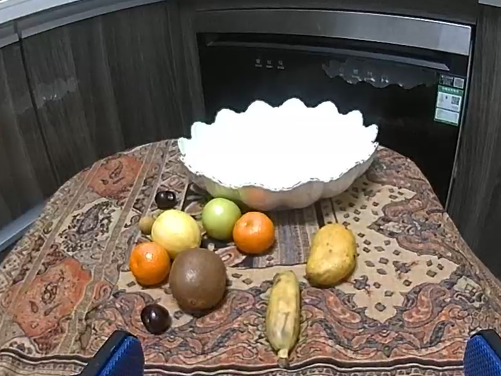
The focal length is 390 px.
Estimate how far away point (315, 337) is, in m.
0.332
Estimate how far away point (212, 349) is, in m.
0.328
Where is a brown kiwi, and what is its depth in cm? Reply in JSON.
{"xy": [197, 269], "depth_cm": 35.8}
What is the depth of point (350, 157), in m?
0.569
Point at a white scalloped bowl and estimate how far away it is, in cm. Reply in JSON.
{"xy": [291, 156], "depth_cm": 61.7}
